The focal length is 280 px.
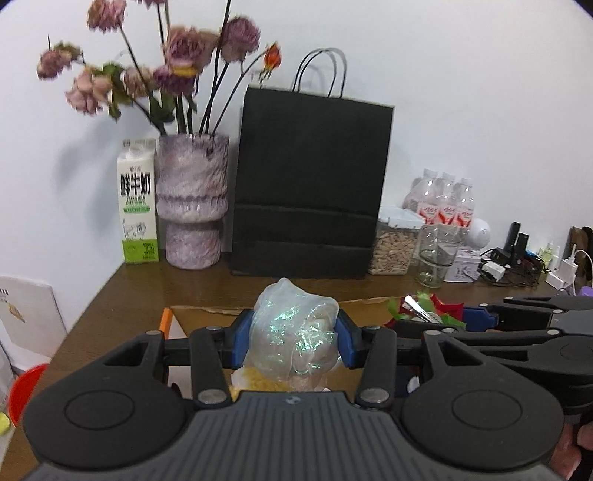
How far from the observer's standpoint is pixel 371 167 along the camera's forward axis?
0.45 m

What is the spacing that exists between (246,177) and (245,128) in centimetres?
8.0

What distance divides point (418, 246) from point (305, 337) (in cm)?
48.2

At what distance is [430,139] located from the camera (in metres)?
0.55

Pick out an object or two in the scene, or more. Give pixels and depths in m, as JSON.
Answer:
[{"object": "brown desk", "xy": [122, 296], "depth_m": 0.377}]

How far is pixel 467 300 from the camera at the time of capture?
1.555 feet

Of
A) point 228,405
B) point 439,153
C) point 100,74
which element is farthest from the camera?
point 439,153

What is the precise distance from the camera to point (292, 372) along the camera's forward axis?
12.5 cm

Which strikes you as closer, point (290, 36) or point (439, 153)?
point (290, 36)

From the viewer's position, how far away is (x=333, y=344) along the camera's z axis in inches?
5.02

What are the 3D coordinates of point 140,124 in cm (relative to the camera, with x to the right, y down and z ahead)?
(-32.0, -25.5, 46.8)

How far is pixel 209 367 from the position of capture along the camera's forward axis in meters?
0.07

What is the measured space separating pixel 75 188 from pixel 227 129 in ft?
1.30

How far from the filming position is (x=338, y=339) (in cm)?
12.8

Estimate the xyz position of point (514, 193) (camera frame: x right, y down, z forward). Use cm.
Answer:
(66.5, -16.3, 63.0)

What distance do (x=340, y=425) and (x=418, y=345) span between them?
62mm

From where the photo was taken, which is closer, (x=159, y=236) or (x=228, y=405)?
(x=228, y=405)

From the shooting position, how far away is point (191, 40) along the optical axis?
0.833ft
